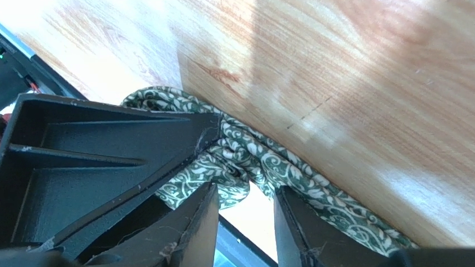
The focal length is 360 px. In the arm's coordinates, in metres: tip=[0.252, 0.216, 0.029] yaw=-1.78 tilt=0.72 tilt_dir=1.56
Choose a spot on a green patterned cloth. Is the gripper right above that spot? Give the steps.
Green patterned cloth: at (246, 158)
Spot straight below the gripper: (261, 171)
Error right in the picture ≈ -0.008 m
Error up in the picture ≈ 0.002 m
Picture right, in the arm's axes = (cos(yaw), sin(yaw)) = (cos(-1.78), sin(-1.78)) = (-0.208, -0.978)
Picture up, in the arm's axes = (-sin(yaw), cos(yaw)) = (0.978, -0.208)
Move = error right · picture right + error up · picture up = -0.008 · (-0.208, -0.978) + 0.002 · (0.978, -0.208) = (0.004, 0.007) m
Goal = tip + move = (0.252, 0.216) + (0.004, 0.007) = (0.256, 0.223) m
Length of the move = √(0.004² + 0.007²) = 0.008 m
Lined up (within 0.02 m)? 0.008 < 0.02, so yes
